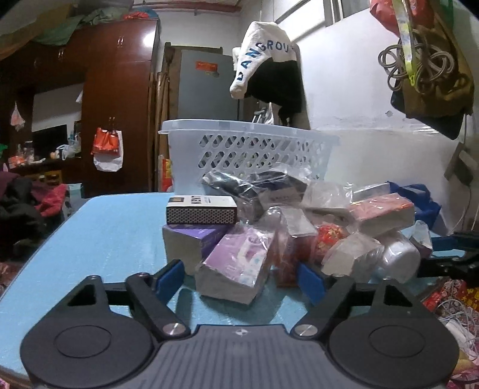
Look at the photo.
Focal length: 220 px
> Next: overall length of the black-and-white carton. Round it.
6 cm
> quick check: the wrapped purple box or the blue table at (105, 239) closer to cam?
the wrapped purple box
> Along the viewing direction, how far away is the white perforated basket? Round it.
29 cm
